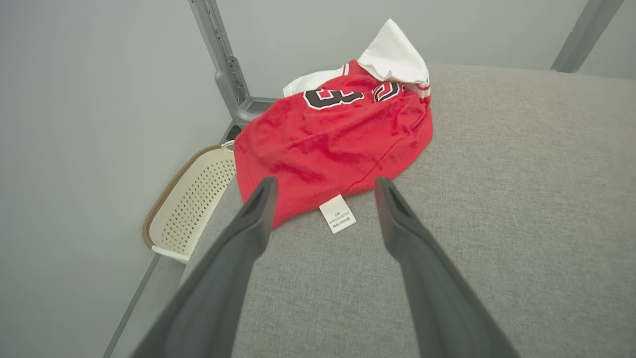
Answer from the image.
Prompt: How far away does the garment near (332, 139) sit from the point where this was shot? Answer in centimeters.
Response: 26.5 cm.

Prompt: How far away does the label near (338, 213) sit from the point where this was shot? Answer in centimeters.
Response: 24.0 cm.

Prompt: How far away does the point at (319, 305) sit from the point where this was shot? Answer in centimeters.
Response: 20.1 cm.

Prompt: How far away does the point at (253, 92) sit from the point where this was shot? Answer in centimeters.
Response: 93.5 cm.

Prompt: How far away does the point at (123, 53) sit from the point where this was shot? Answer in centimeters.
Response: 44.3 cm.

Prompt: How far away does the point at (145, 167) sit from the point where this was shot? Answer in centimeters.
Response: 50.4 cm.

